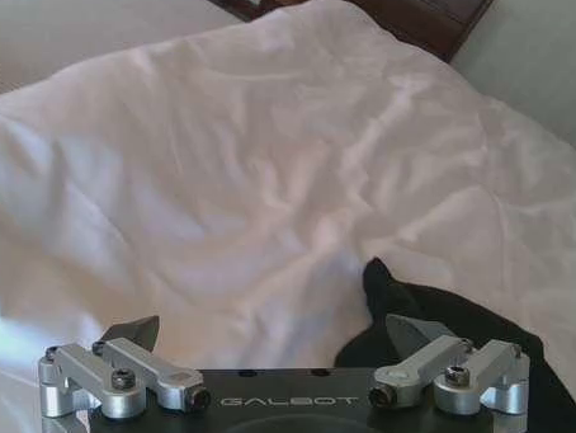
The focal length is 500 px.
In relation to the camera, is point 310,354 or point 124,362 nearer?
point 124,362

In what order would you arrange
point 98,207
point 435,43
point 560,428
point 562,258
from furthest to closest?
point 435,43 → point 562,258 → point 560,428 → point 98,207

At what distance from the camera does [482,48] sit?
3169mm

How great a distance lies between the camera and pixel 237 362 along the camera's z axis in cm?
29.0

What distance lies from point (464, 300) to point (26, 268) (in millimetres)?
333

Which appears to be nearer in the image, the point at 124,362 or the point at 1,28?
the point at 124,362

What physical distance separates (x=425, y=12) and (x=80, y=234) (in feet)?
9.305

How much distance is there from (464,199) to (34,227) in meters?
0.533

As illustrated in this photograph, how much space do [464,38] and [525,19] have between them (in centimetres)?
57.2

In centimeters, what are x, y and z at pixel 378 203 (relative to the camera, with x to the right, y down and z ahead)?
(9.6, -1.4, 54.2)

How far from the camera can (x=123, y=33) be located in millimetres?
997

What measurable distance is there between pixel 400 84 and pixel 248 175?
0.692 m

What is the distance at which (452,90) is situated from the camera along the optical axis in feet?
3.774

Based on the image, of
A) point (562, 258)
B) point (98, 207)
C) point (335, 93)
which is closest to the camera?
point (98, 207)

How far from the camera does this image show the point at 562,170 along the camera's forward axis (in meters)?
1.083

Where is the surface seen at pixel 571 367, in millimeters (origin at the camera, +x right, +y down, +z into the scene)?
(251, 134, 466)

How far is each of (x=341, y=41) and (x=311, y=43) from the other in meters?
0.263

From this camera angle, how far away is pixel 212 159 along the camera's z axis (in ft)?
1.387

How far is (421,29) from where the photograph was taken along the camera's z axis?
278.8 cm

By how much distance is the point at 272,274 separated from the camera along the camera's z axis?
364mm

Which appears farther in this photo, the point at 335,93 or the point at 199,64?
the point at 335,93

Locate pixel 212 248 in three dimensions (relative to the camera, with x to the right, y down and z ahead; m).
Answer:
(-0.054, 0.023, 0.356)

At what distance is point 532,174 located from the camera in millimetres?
946
